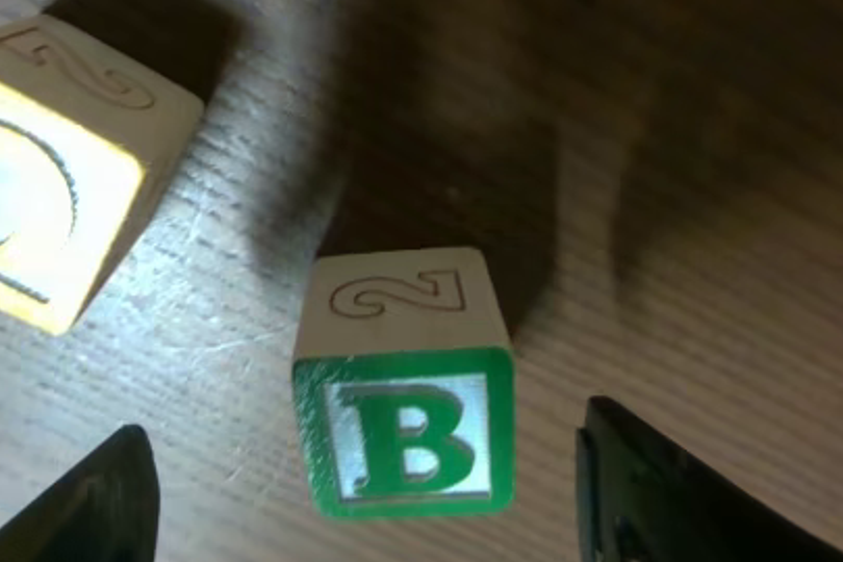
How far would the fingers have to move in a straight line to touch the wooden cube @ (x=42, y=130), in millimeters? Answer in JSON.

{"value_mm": 60}

